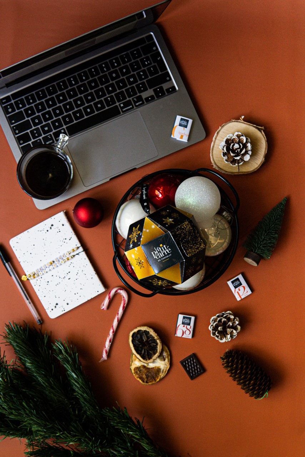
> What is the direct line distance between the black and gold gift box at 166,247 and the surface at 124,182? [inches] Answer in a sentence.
The black and gold gift box at 166,247 and the surface at 124,182 sit about 8.4in from each other.
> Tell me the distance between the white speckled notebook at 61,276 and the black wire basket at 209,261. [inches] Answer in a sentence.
Taking depth into account, the white speckled notebook at 61,276 and the black wire basket at 209,261 are 9.7in apart.
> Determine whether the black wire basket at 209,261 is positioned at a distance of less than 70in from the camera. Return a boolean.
true
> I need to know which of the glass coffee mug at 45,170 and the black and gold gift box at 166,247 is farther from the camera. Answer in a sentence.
Measured from the camera, the farther of the glass coffee mug at 45,170 and the black and gold gift box at 166,247 is the glass coffee mug.
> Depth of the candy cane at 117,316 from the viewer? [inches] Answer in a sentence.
From the lens, the candy cane at 117,316 is about 30.2in away.
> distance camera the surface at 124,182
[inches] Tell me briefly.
The scene depth at the surface at 124,182 is 30.2in.
